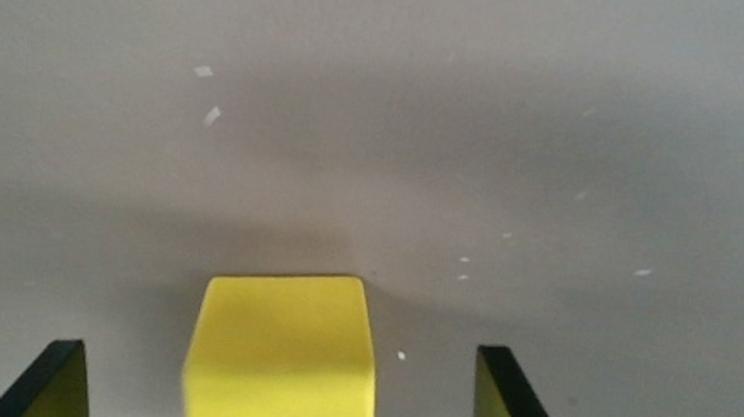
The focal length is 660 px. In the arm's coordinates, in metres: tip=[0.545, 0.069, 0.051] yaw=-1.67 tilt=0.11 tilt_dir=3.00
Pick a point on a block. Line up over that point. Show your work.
Block: pixel (279, 390)
Where the gripper would land: (288, 352)
Gap right in the image ≈ -0.001 m
Gap up in the image ≈ -0.005 m
Image right, in the arm's axes = (cos(yaw), sin(yaw)) = (cos(-1.67), sin(-1.67)) = (-0.099, -0.995)
Image up, in the arm's axes = (-sin(yaw), cos(yaw)) = (0.995, -0.099)
Move = gap right × image right + gap up × image up = -0.001 × (-0.099, -0.995) + (-0.005) × (0.995, -0.099) = (-0.005, 0.001) m
New position = tip + move = (0.545, 0.069) + (-0.005, 0.001) = (0.540, 0.070) m
Length of the move = √((-0.005)² + 0.001²) = 0.005 m
Lined up already (within 0.02 m)? 0.005 < 0.02, so yes
